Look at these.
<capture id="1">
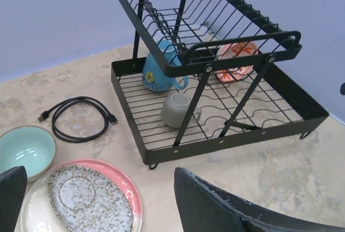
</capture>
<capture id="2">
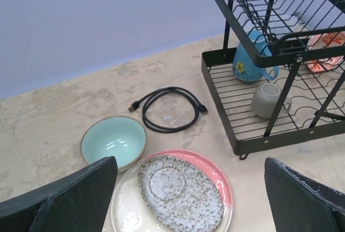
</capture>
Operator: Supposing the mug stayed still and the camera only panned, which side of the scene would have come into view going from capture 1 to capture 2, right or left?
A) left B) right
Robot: A
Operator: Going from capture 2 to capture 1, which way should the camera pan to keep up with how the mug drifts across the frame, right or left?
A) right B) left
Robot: B
